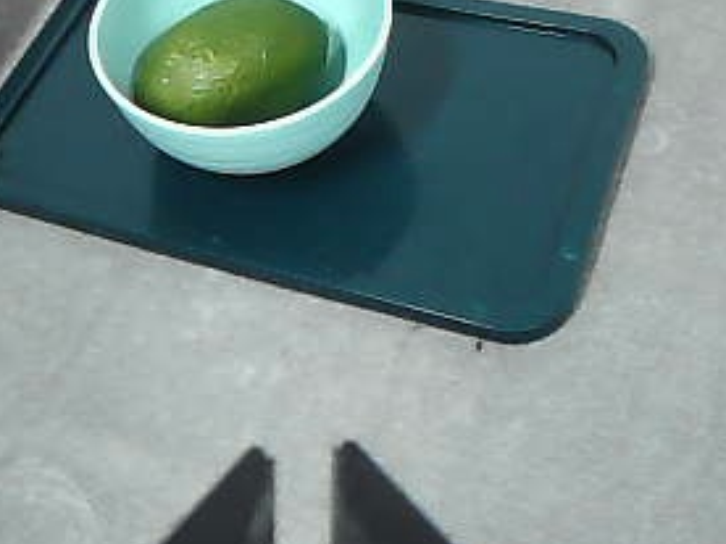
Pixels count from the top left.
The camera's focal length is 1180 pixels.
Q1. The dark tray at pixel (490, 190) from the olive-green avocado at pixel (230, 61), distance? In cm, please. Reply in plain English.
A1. Measured in 3D, the distance from the dark tray at pixel (490, 190) to the olive-green avocado at pixel (230, 61) is 11.4 centimeters.

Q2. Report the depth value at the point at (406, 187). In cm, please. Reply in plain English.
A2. The point at (406, 187) appears at a camera distance of 47.5 centimeters.

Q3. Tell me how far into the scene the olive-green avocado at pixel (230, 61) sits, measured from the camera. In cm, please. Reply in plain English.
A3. The camera sees the olive-green avocado at pixel (230, 61) at a depth of 45.1 centimeters.

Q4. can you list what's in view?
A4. there's a green fruit that looks like an avocado or mango, a light teal bowl, a dark teal tray, a grey surface and the dark tips of a gripper.

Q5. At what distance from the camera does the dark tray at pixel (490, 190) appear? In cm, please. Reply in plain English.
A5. The z-distance from the camera to the dark tray at pixel (490, 190) is 47.0 centimeters.

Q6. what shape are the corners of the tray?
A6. the tray's corners are rounded.

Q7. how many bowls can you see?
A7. there is one bowl.

